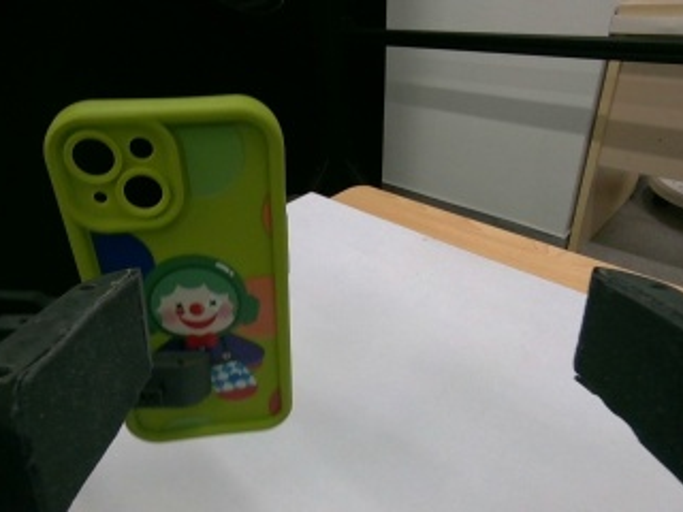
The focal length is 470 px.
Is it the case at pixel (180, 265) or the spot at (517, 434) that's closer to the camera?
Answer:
The case at pixel (180, 265)
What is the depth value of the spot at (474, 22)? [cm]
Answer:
139.9 centimeters
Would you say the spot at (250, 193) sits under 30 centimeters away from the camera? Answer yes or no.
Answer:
Yes
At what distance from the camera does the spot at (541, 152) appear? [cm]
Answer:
146.1 centimeters
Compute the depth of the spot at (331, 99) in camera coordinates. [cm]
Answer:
154.3 centimeters
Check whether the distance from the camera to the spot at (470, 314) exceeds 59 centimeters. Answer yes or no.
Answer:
No
